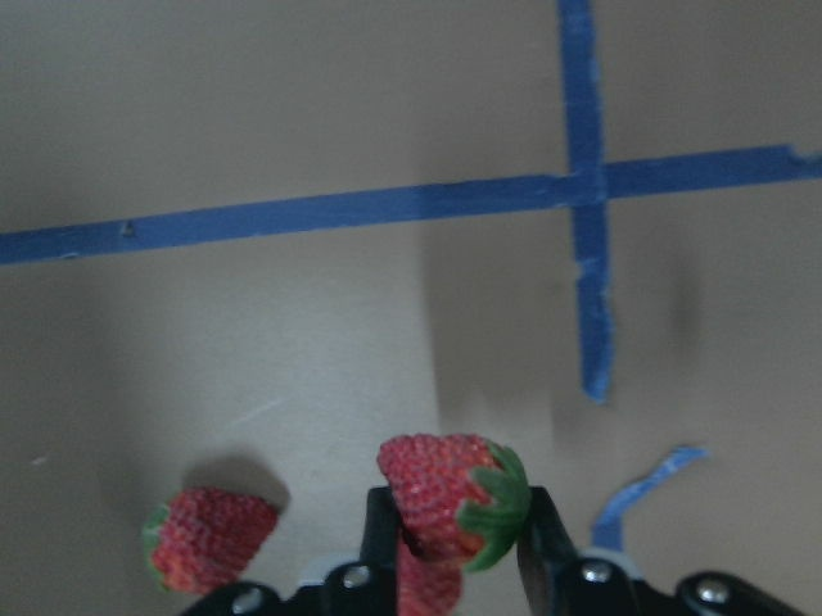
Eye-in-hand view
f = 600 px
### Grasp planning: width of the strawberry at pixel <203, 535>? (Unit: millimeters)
Best guess: 32 mm.

